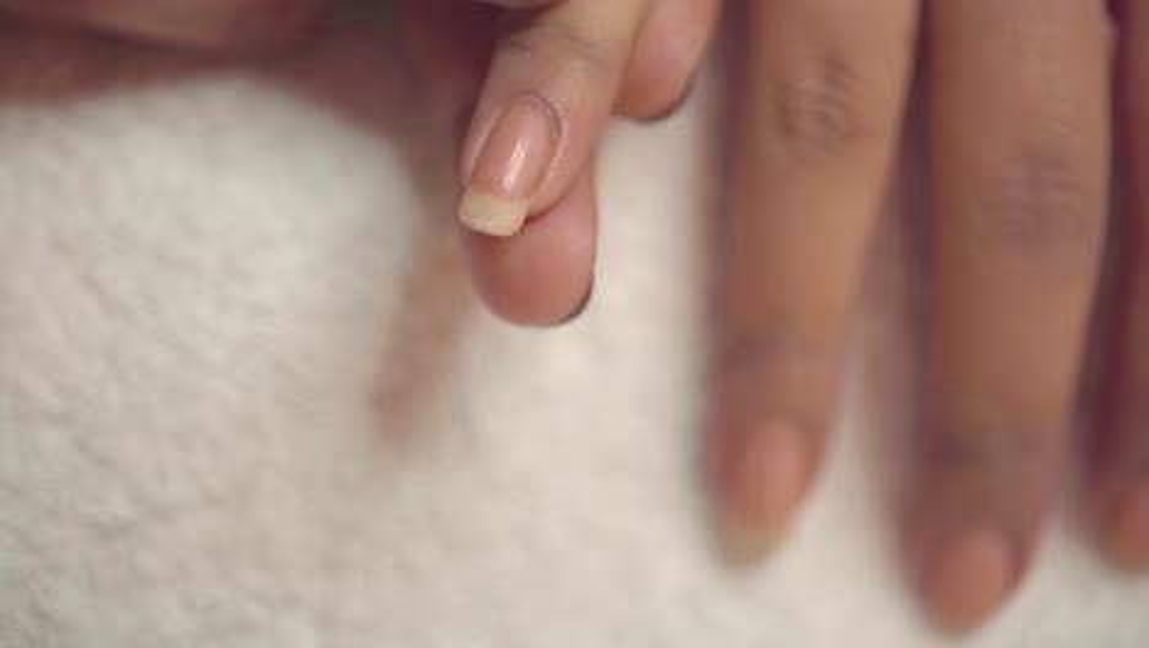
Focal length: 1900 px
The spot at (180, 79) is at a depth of 20.4 cm.
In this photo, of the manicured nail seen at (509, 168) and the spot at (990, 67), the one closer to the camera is the manicured nail seen at (509, 168).
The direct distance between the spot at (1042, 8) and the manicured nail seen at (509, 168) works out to 7.7 cm.
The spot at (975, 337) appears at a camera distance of 20.6 cm.
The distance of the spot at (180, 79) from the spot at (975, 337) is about 9.0 cm.
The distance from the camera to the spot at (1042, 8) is 21.8 cm.
